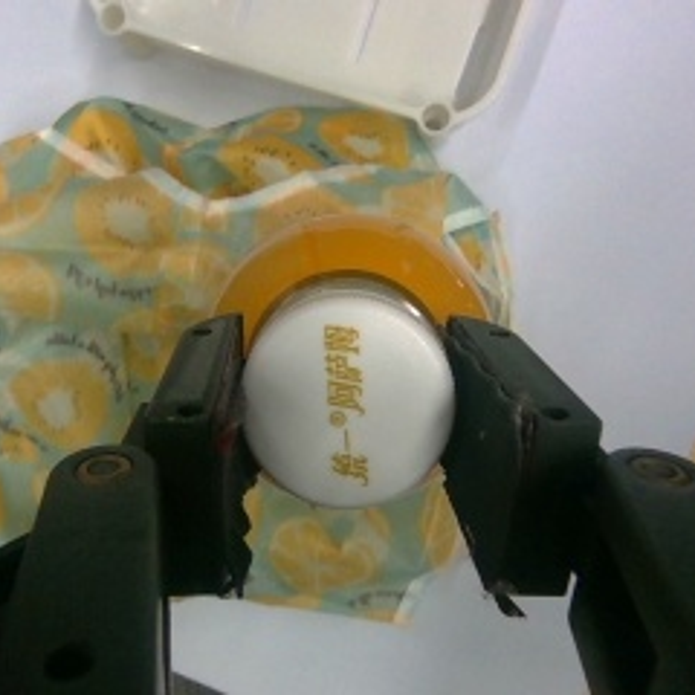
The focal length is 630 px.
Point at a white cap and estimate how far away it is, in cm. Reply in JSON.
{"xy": [348, 377], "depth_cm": 9.2}
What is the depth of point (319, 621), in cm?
35.4
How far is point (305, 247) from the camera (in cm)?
12.0
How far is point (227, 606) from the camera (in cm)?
36.2
